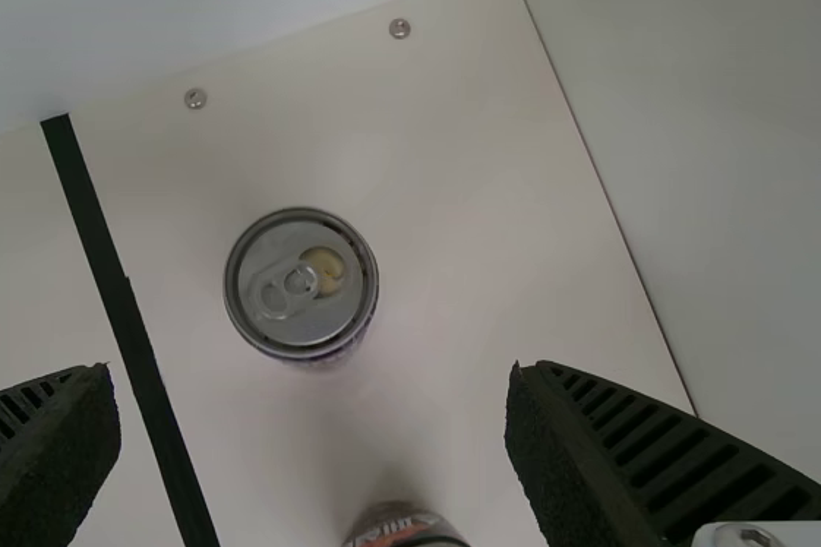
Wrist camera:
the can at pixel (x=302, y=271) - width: 5 cm
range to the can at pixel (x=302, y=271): 20 cm
